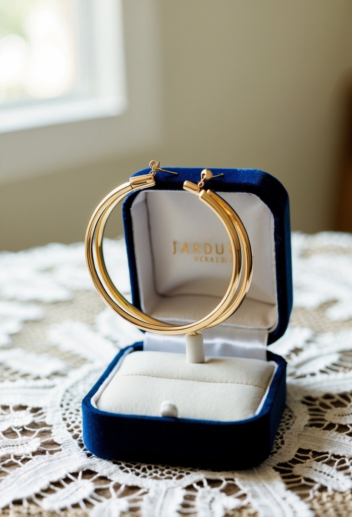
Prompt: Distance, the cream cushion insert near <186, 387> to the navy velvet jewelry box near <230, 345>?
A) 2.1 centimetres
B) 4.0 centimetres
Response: B)

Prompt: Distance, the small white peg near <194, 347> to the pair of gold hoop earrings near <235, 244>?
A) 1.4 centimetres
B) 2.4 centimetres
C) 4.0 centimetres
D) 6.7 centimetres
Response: C)

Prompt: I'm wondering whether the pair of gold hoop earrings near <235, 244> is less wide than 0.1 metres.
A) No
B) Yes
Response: B)

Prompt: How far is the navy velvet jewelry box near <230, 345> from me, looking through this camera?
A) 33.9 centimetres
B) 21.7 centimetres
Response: A)

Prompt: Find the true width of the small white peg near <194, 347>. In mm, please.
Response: 6 millimetres.

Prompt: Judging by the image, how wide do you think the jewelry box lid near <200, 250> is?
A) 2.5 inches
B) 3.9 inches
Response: A)

